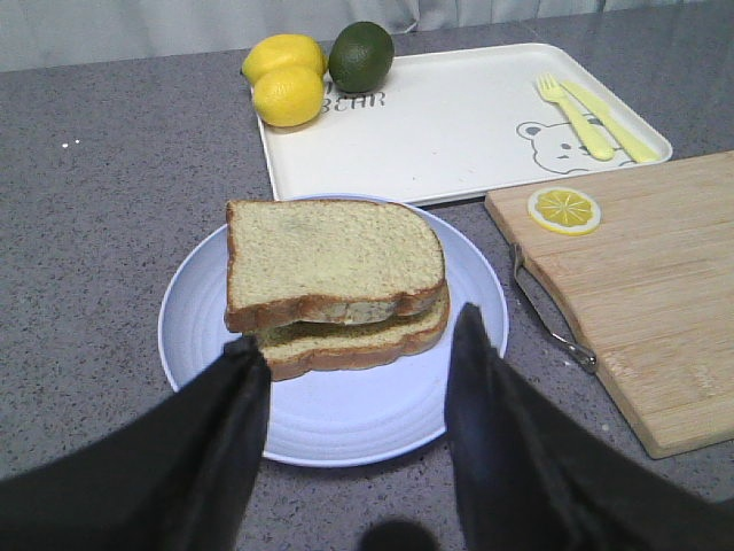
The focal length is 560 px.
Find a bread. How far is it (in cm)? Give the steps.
Position in the image: (327, 261)
Endpoints: (229, 267), (443, 263)
Size in the image = sqrt((443 - 229)**2 + (267 - 263)**2) = 214 px
True size ~ 13.6 cm
Depth = focal length * true size / size in the image = 560 * 13.6 / 214 = 35.6 cm
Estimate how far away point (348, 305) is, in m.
0.332
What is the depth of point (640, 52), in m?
0.722
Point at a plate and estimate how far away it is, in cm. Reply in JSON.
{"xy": [335, 418], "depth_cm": 33.8}
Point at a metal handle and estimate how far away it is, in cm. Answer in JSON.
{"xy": [582, 355], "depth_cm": 36.2}
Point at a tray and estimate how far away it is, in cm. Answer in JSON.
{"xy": [457, 125], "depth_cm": 58.3}
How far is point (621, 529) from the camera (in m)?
0.063
